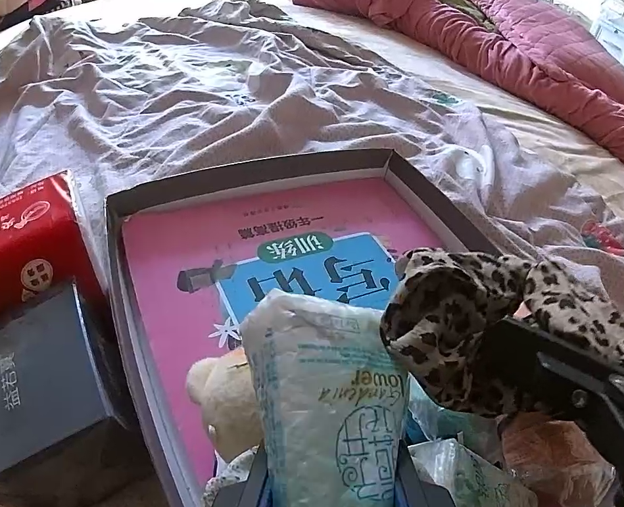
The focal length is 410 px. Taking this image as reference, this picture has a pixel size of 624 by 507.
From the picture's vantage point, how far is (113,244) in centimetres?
21.9

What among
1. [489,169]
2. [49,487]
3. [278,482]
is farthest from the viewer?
[489,169]

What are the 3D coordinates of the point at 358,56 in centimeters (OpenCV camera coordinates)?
(7.2, -33.9, 62.6)

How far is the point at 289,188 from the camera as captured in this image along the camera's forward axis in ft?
0.989

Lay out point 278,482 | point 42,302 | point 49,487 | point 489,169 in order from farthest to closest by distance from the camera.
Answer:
point 489,169 > point 42,302 > point 49,487 > point 278,482

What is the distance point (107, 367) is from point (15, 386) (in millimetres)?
41

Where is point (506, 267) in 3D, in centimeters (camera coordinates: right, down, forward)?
(6.8, 0.2, 13.2)

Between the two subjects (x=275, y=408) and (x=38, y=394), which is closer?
(x=275, y=408)

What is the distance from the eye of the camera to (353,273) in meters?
0.251

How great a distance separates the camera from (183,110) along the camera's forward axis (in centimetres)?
40.3

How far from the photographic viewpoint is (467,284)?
0.390 ft

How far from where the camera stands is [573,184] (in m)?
0.402

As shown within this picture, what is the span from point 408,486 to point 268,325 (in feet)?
0.174

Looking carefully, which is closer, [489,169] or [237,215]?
[237,215]

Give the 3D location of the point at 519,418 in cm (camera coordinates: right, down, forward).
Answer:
(8.1, 6.0, 13.1)

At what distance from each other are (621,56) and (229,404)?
2.286 metres

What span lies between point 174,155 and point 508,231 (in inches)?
11.04

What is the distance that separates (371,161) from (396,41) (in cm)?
66.1

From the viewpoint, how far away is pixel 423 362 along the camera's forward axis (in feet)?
0.364

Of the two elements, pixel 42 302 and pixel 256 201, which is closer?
pixel 42 302

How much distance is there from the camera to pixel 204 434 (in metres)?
0.165

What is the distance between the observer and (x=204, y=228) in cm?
26.0

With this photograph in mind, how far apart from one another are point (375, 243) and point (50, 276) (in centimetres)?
20.2
